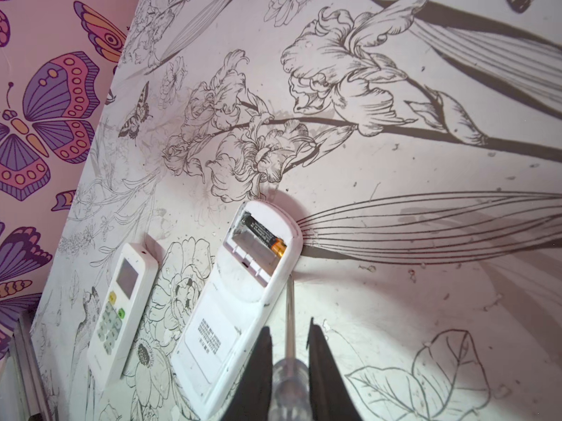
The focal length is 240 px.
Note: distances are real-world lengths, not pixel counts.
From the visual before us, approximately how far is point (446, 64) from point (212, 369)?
234 mm

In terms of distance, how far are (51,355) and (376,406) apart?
475mm

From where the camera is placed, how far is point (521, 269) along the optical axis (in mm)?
100

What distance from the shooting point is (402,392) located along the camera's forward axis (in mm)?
118

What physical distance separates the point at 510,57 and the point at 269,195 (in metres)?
0.155

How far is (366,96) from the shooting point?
0.498ft

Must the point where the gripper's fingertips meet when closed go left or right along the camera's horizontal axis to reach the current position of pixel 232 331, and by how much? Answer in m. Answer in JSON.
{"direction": "left", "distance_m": 0.035}

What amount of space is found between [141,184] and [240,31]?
201 mm

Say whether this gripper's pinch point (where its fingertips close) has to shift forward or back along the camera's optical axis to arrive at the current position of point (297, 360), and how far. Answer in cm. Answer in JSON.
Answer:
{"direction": "back", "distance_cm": 2.1}

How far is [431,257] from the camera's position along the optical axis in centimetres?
11.9

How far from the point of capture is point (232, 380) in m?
0.165

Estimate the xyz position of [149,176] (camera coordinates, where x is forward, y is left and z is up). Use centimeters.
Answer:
(29.3, 15.9, 3.9)

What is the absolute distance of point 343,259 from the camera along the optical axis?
14.5cm

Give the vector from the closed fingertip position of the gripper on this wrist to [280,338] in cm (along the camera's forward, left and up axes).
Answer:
(6.7, 0.3, -3.2)

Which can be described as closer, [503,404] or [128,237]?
[503,404]

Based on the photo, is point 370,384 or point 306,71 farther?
point 306,71

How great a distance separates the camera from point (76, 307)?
35.1 centimetres

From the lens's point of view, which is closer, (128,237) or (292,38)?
(292,38)

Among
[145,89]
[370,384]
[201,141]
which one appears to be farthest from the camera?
[145,89]

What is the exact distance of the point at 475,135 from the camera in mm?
116

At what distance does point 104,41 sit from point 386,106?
0.549 m

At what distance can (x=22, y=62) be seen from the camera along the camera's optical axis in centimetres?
38.4

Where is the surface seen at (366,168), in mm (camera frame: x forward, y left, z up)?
(145, -53, 24)

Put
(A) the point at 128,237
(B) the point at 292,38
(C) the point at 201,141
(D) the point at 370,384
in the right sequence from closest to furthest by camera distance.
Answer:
(D) the point at 370,384
(B) the point at 292,38
(C) the point at 201,141
(A) the point at 128,237

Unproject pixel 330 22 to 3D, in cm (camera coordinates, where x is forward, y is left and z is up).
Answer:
(17.7, -3.8, 13.5)

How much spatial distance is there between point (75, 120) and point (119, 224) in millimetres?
281

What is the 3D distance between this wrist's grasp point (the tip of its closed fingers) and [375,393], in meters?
0.070
